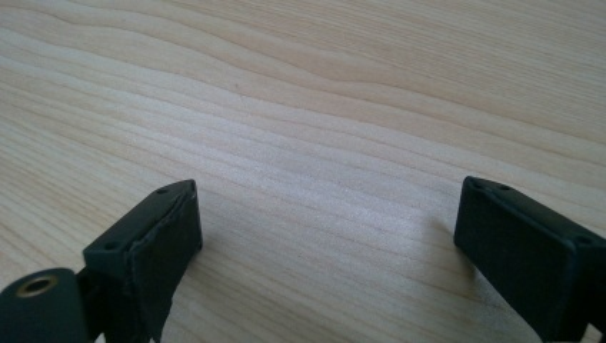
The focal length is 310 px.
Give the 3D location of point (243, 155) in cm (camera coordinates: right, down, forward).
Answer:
(-2.2, -0.7, 11.8)

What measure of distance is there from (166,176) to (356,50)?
10.1 centimetres

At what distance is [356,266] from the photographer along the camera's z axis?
0.099 m

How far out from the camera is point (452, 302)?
0.310 feet

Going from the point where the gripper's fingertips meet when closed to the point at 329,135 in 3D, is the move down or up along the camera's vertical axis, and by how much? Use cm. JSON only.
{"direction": "up", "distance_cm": 2.3}

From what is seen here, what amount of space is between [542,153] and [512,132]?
1.3 cm

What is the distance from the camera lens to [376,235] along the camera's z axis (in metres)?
0.104

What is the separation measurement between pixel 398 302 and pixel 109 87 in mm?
142

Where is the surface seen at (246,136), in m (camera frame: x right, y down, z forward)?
(-0.022, -0.014, 0.122)

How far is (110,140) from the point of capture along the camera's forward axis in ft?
0.396

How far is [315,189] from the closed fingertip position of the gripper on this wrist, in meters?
0.005

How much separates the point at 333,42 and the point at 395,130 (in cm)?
5.6

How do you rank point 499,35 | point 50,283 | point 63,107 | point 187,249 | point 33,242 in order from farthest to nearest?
point 499,35 > point 63,107 > point 33,242 > point 187,249 > point 50,283

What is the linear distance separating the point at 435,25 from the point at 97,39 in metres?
0.166

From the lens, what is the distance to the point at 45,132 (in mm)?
122

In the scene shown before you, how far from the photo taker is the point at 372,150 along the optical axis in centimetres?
11.9

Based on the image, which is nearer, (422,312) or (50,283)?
(50,283)

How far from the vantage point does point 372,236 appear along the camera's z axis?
10.4 centimetres

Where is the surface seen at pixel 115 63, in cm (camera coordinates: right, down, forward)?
(-8.5, -5.0, 14.0)

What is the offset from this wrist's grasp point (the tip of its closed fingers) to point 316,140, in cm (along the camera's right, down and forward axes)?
(-0.3, -2.1, 0.9)

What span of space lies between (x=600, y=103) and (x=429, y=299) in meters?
0.118

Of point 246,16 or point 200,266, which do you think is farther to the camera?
point 246,16

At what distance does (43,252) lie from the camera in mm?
100

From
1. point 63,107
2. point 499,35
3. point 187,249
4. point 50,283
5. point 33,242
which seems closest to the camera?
point 50,283

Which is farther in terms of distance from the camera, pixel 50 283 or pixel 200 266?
pixel 200 266

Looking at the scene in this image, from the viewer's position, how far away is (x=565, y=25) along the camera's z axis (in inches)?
6.16

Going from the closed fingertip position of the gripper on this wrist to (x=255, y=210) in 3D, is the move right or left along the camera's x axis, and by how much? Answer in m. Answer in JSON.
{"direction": "left", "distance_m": 0.025}
